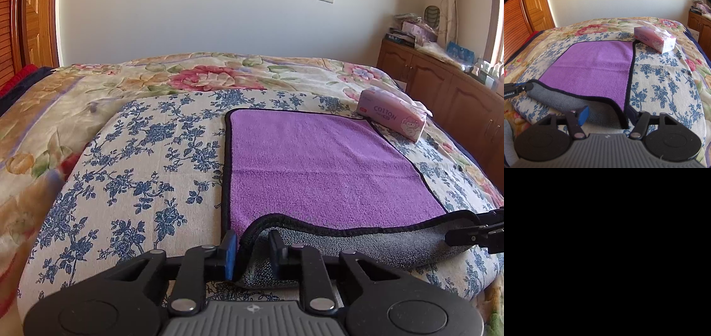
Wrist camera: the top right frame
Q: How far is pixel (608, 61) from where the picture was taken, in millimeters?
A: Seen from the camera, pixel (608, 61) lies at a depth of 269mm.
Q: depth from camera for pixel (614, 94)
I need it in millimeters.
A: Along the camera's viewing axis, pixel (614, 94) is 196mm out.
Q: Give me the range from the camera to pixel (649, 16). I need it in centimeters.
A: The camera is separated from pixel (649, 16) by 113.4cm.
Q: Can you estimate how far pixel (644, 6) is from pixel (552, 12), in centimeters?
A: A string stretched from pixel (552, 12) to pixel (644, 6) would measure 174.7cm.
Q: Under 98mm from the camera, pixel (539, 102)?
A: No.
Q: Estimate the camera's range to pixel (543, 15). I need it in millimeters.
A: From the lens, pixel (543, 15) is about 1131mm away.
